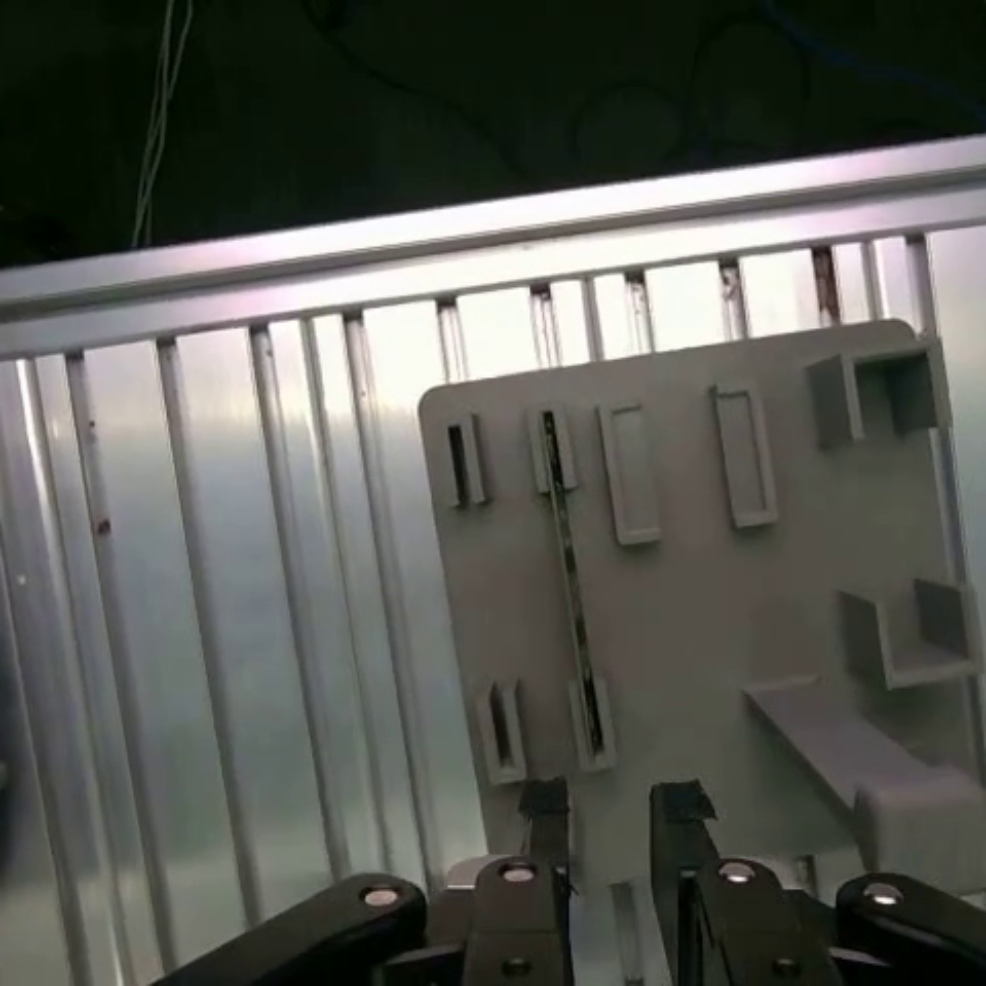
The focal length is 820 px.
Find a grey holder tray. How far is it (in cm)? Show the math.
Position in the image: (748, 545)
Opposite edges: (461, 664), (971, 600)
Size in pixels = sqrt((971 - 461)^2 + (664 - 600)^2) = 514 px
Actual size ≈ 19.9 cm
Distance from the camera = focal length * actual size / size in pixels = 820 * 19.9 / 514 = 31.7 cm
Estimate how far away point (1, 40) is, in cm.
116.2
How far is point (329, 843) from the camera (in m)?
0.348
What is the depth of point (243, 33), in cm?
115.4
